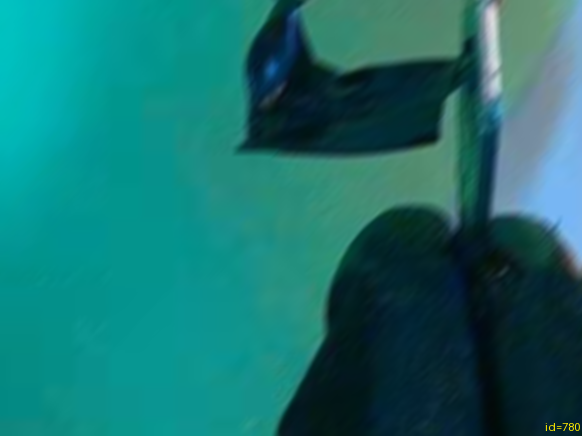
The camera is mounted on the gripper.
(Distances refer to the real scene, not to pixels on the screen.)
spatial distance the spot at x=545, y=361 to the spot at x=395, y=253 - 0.019 meters
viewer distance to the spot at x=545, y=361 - 0.067 meters
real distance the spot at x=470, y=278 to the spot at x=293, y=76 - 0.047 meters
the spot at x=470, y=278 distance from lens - 0.080 meters
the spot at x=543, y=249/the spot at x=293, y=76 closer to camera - the spot at x=543, y=249
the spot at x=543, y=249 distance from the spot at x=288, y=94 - 0.046 meters
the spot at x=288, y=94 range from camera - 0.115 meters
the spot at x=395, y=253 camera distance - 0.081 meters
